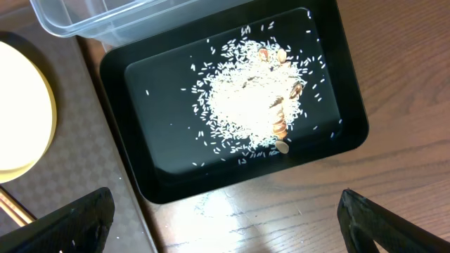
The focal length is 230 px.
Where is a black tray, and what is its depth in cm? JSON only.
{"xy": [144, 67], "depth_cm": 29.3}
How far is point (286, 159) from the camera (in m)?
0.29
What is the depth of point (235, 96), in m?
0.29
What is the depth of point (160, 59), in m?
0.29
